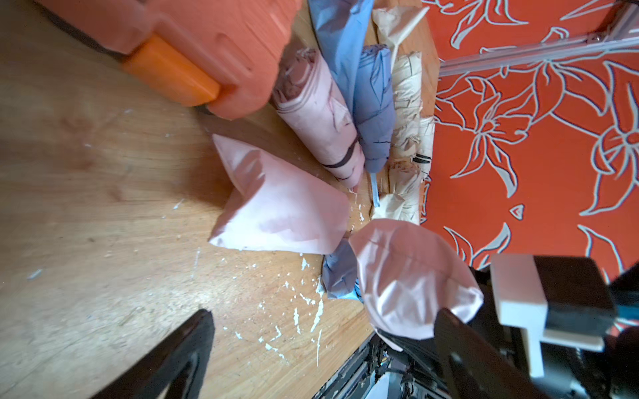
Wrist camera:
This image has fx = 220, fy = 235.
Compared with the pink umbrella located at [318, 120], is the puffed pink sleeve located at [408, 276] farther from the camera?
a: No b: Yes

a

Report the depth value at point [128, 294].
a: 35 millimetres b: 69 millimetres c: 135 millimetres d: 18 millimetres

c

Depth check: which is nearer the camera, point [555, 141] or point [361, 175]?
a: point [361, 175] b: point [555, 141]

a

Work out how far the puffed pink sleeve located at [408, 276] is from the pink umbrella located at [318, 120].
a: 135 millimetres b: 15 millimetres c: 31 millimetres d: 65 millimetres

a

